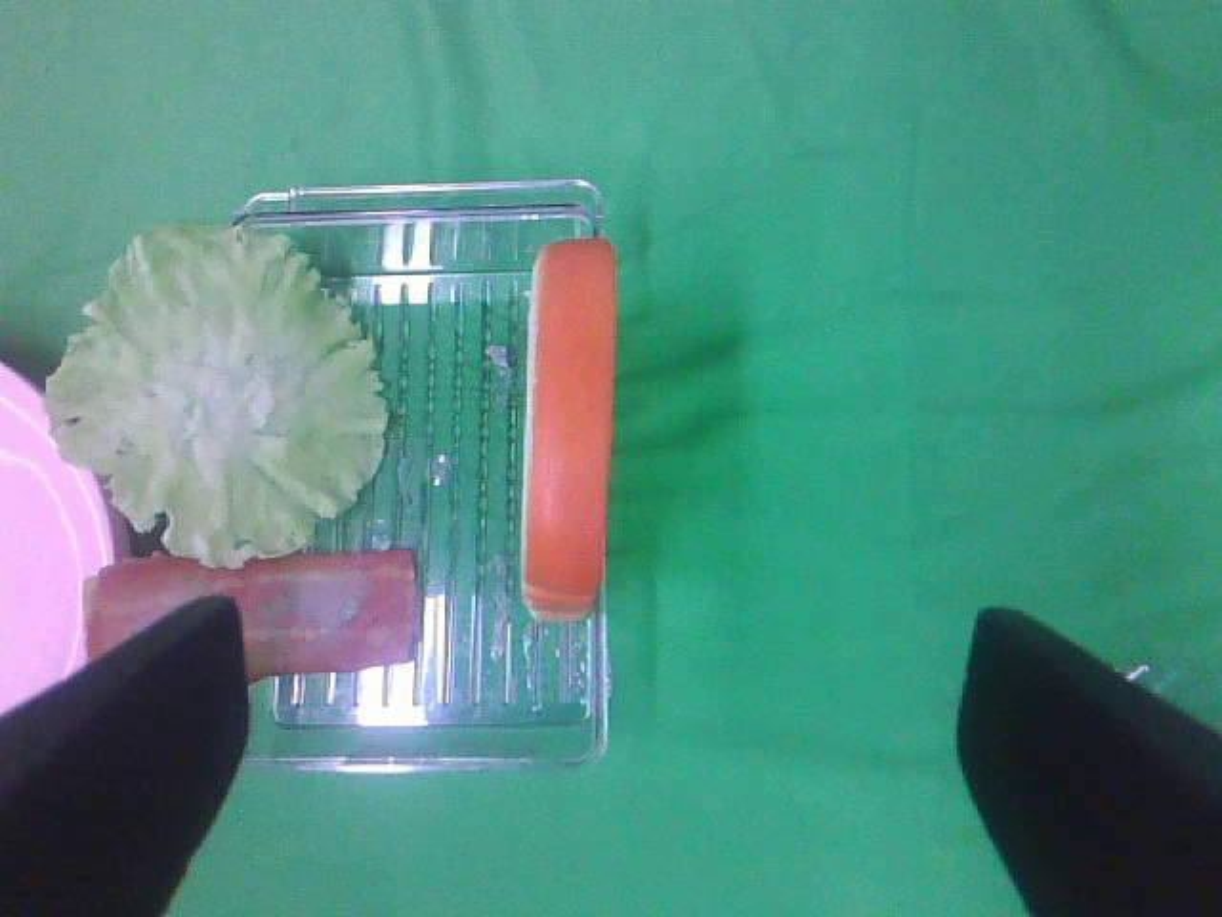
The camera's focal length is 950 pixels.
Input: To grasp the lettuce, what opening width is needed? Tell me briefly.
Output: Side to side, the width of the lettuce is about 0.107 m.
Input: Say the depth of the lettuce. Tell me briefly.
Output: Measured from the camera, the lettuce is 0.322 m away.
